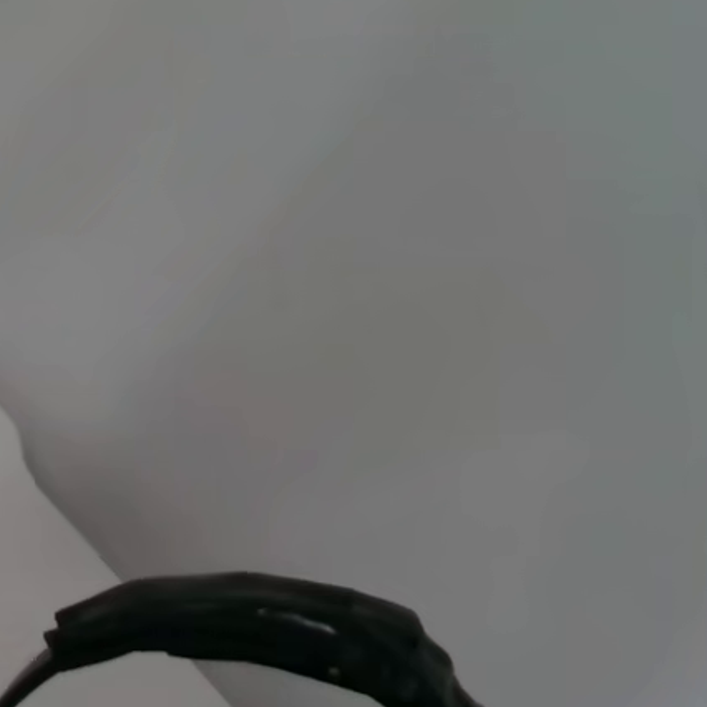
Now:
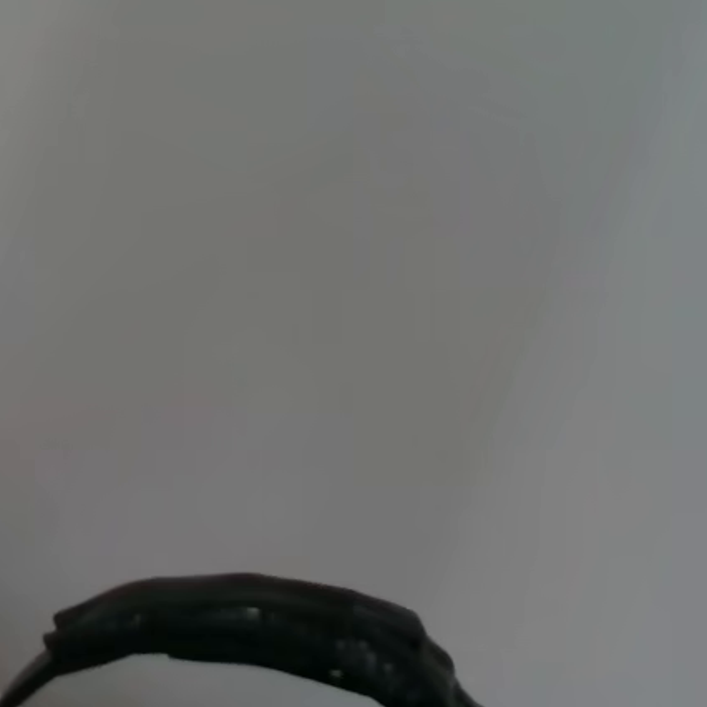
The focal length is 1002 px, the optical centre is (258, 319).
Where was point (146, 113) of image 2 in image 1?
[466, 124]
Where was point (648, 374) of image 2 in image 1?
out of view
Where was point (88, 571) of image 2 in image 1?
[294, 557]
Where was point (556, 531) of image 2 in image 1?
out of view
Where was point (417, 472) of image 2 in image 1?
[682, 553]
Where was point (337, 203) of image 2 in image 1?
[659, 260]
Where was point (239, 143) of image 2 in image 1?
[562, 175]
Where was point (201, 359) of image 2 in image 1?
[466, 380]
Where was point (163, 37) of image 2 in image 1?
[503, 51]
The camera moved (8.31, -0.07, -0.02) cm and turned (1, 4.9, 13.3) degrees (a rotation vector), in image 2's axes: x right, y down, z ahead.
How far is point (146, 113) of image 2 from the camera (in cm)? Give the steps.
Same point in image 1: (466, 124)
Lens distortion: small
Corrected for the turn = (466, 124) rotated by (-1, -4.9, -13.3) degrees = (331, 112)
Parallax in x = 331 - 146 = 185 px
Pixels from centre = 331 - 258 = 73 px
Depth = (focal length * move right - pixels from centre * move ahead) / parallax = (1002 * 8.31 - 73 * (-0.02)) / 185 = (8326.62 - (-1.46)) / 185 = 8328.08 / 185 = 45.0 cm
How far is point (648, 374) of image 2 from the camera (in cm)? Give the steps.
Same point in image 1: out of view, so can't triangulate
Estimated depth ~ 36.4 cm
